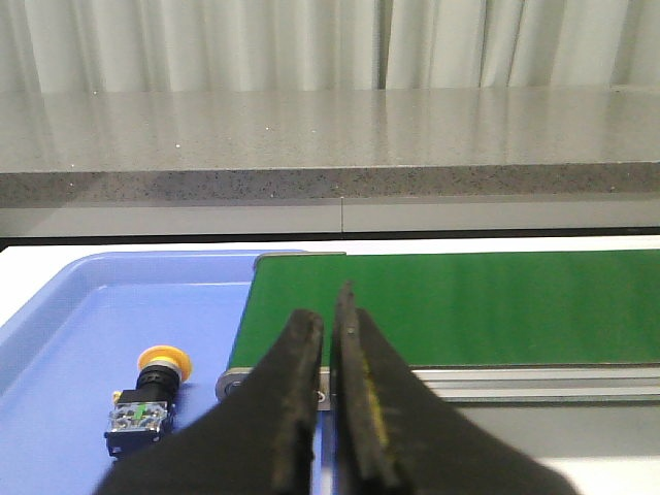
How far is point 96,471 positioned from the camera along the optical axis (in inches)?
12.56

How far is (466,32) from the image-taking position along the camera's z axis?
1071mm

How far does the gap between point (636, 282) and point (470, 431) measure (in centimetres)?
38.5

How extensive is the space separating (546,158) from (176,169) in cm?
43.9

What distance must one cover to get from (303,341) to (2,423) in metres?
0.363

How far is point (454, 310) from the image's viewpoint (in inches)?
14.11

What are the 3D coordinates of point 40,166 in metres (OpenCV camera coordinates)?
(-0.357, -0.071, 0.627)

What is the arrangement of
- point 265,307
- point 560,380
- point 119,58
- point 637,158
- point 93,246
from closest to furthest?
point 560,380 < point 265,307 < point 637,158 < point 93,246 < point 119,58

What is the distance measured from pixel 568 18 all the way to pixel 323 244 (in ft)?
2.807

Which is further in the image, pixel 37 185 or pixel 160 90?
pixel 160 90

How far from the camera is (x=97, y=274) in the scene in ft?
1.746

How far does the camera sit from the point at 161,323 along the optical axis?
47.1 centimetres

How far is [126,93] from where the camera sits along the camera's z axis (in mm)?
1202

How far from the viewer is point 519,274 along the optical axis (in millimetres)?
403

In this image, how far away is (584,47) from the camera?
1.110 metres

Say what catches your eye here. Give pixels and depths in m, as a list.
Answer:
- blue tray (72, 340): 0.448 m
- button (151, 398): 0.339 m

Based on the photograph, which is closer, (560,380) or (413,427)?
(413,427)

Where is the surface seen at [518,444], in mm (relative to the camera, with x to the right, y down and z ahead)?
(124, 146, 337)
